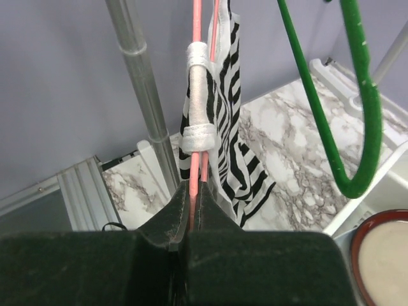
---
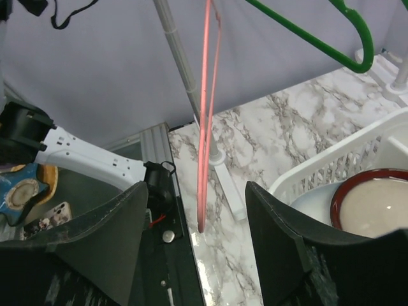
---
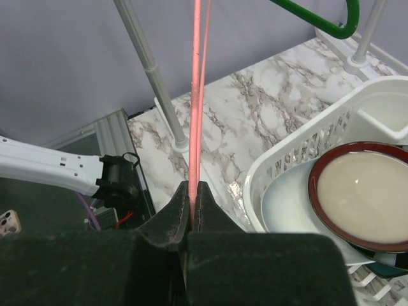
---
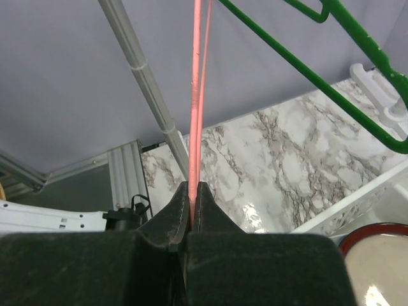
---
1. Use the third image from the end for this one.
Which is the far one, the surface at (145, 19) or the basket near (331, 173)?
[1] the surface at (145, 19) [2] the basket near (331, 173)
[1] the surface at (145, 19)
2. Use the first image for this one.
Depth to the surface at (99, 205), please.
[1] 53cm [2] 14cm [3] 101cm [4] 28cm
[1] 53cm
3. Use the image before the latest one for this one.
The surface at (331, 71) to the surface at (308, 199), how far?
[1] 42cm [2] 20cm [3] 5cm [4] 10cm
[1] 42cm
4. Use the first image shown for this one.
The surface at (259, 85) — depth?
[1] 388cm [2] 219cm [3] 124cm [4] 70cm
[4] 70cm
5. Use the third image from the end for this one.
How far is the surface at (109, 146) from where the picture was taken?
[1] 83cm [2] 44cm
[1] 83cm
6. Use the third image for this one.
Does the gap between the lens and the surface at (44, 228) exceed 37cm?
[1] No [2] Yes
[2] Yes
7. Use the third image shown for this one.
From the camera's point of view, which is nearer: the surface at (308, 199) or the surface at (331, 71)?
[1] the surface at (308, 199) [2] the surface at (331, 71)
[1] the surface at (308, 199)
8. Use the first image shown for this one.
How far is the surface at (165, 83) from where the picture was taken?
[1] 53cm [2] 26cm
[1] 53cm
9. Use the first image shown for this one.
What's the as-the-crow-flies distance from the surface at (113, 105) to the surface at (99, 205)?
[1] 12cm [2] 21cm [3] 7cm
[2] 21cm
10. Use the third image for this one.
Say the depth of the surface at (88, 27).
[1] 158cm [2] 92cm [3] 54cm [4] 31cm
[3] 54cm
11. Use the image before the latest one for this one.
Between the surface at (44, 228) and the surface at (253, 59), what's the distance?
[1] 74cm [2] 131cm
[1] 74cm
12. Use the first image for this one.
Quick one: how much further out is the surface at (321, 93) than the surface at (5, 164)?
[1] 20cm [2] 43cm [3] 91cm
[1] 20cm
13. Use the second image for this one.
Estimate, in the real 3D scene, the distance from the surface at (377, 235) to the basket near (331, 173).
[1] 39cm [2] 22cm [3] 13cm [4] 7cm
[3] 13cm
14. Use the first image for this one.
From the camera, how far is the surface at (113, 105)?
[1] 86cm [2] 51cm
[2] 51cm
